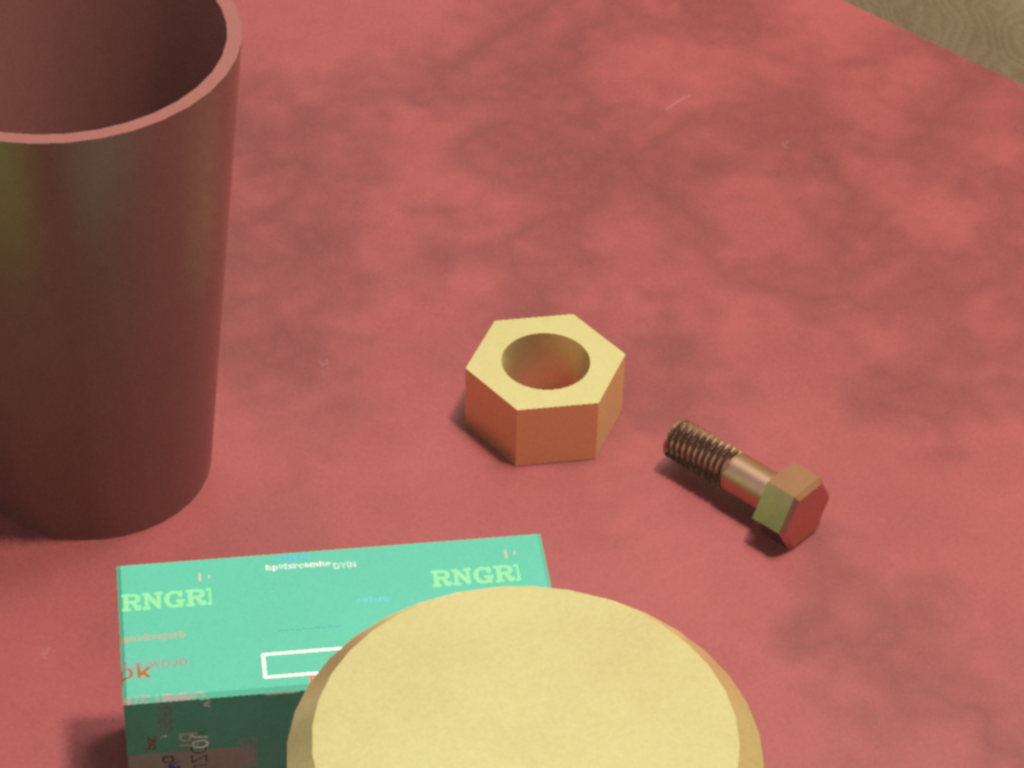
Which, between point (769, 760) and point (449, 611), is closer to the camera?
point (449, 611)

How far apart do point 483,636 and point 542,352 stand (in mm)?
216

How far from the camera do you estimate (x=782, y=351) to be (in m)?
0.694

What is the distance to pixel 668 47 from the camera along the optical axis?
793 mm

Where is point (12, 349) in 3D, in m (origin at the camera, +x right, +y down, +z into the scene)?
(-0.103, -0.007, 0.598)

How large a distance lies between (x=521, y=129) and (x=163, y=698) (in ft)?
0.865

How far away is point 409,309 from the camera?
2.306ft

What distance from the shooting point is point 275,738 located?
550 millimetres

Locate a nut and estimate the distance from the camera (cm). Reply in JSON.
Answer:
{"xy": [555, 411], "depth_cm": 65.1}

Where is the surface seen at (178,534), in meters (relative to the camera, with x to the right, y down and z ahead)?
(-0.074, 0.033, 0.640)

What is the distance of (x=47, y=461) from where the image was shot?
621 millimetres

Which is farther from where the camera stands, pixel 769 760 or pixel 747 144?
pixel 747 144

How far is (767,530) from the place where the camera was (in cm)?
63.8

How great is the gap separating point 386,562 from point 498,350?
107 mm

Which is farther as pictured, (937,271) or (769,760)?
(937,271)

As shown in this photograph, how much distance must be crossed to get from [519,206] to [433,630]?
0.285 meters

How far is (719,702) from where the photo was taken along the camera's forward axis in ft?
1.488

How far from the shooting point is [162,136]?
56.5 centimetres
